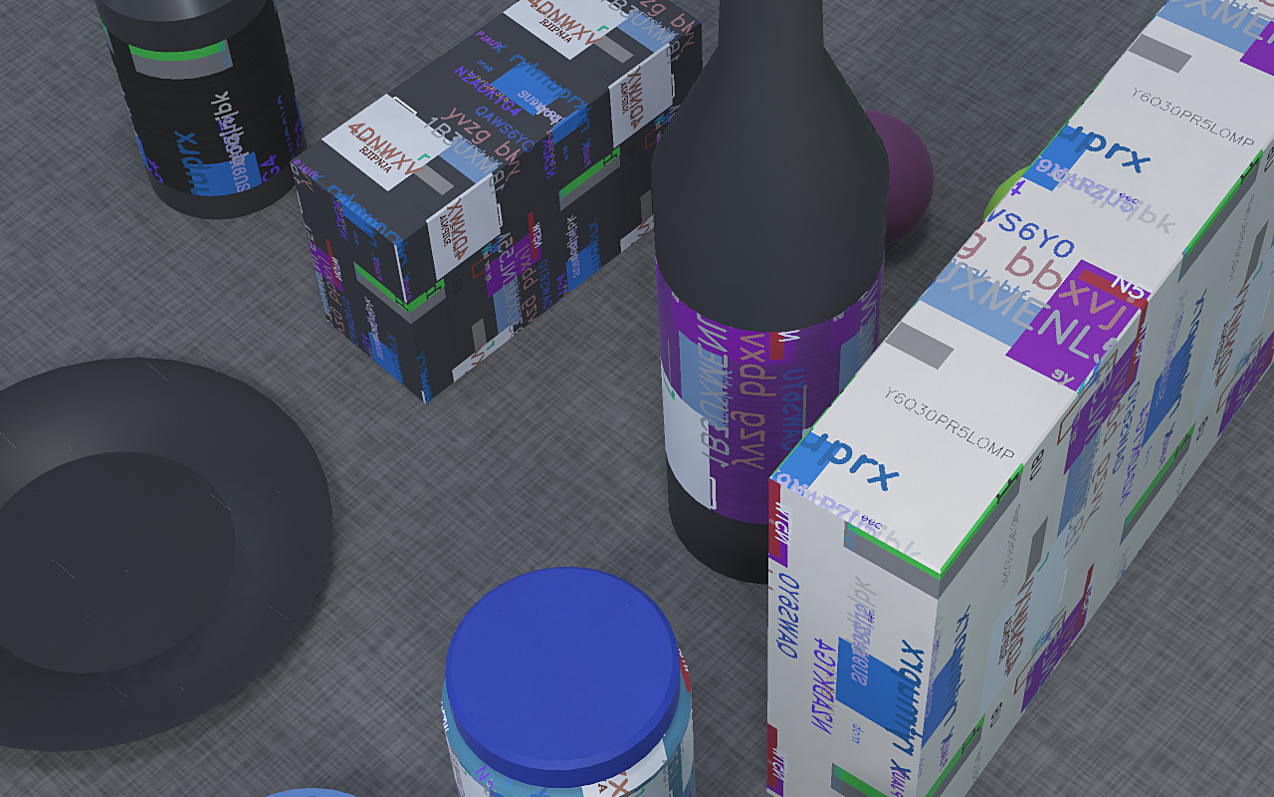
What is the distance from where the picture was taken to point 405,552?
2.927ft

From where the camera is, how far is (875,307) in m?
0.78

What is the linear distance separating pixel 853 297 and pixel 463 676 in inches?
7.03

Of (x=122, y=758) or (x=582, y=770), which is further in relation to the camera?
(x=122, y=758)

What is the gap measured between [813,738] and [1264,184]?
9.13 inches

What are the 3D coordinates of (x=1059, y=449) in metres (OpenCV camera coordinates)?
(0.125, 0.015, 0.698)

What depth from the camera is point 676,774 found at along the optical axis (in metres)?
0.71

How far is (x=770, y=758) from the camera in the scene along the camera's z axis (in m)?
0.80

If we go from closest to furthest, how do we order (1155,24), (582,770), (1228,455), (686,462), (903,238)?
(582,770)
(1155,24)
(686,462)
(1228,455)
(903,238)

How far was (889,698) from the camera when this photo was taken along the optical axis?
72.0 cm

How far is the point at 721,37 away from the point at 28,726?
357 mm

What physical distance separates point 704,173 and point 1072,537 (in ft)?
0.57

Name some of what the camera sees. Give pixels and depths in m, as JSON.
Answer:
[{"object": "jar", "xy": [567, 691], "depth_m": 0.691}]

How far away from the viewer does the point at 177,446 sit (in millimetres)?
919

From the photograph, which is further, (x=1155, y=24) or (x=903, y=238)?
(x=903, y=238)

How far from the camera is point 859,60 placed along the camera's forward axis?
1039 mm

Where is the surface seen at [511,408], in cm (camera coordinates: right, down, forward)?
(-5.0, 0.4, 93.1)

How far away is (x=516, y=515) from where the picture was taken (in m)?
0.90
